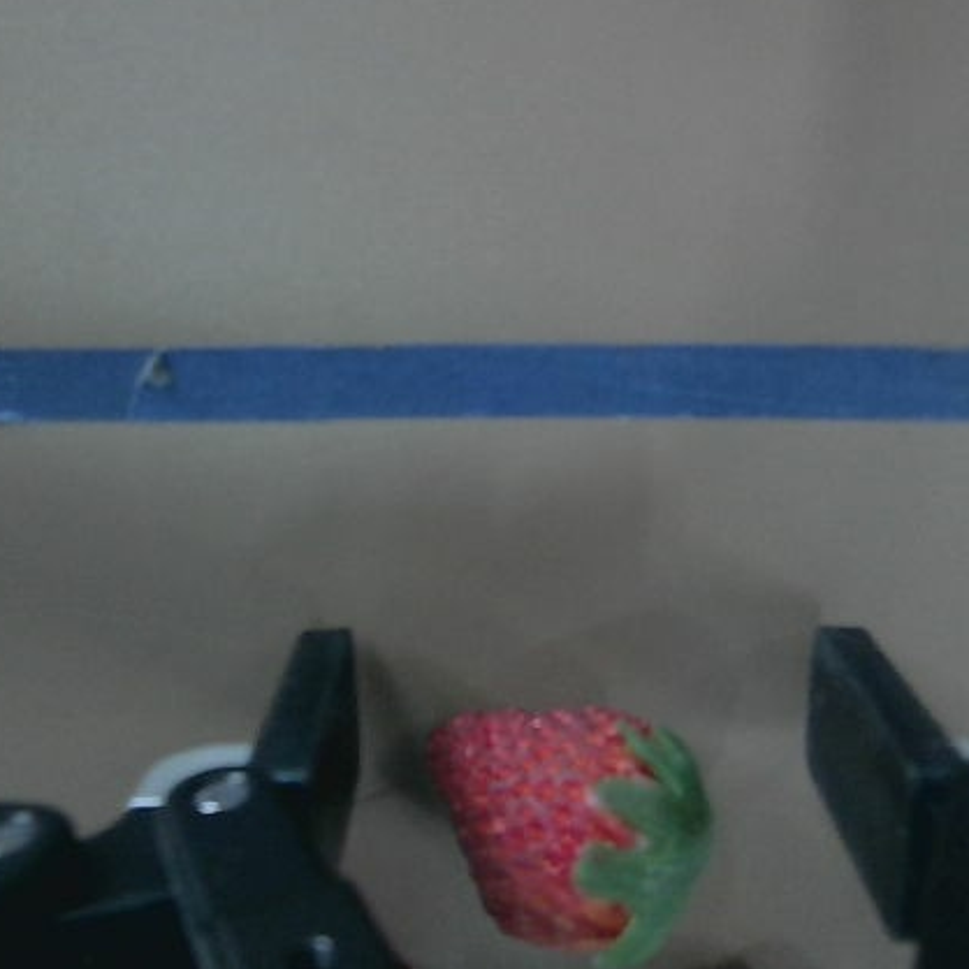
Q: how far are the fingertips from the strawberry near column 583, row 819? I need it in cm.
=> Something like 3.2 centimeters.
